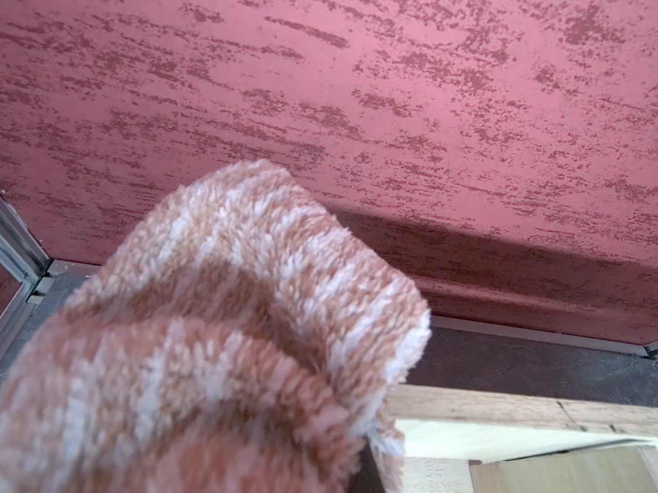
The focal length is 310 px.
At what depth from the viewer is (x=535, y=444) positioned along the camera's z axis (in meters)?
0.138

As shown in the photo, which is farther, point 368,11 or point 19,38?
point 19,38

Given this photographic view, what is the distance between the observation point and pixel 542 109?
0.281 meters

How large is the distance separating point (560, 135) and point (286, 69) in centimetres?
26.9

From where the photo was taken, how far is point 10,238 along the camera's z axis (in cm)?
41.7

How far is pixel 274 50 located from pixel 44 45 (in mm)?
192

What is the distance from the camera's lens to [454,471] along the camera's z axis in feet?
0.681

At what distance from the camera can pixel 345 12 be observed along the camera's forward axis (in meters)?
0.227

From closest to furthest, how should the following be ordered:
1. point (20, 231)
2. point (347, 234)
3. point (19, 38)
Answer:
point (347, 234), point (19, 38), point (20, 231)

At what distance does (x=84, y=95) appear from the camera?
0.938 ft

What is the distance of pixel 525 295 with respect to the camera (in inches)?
21.18

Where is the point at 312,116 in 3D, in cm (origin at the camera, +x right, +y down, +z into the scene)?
(-1.6, -11.7, 29.4)

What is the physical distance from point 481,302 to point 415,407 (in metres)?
0.517

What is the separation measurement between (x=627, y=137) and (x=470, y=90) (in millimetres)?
174

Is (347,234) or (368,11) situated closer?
(347,234)

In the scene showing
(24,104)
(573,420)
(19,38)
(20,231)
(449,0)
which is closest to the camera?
(573,420)

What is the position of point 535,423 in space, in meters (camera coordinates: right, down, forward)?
(0.078, 0.062, 0.118)

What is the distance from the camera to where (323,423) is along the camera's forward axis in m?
0.064

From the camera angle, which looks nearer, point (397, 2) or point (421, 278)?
point (397, 2)

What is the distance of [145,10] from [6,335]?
0.471 meters

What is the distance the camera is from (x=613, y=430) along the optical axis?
124 mm

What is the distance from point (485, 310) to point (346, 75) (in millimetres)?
495

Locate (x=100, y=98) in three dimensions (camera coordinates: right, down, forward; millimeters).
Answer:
(-214, -130, 287)
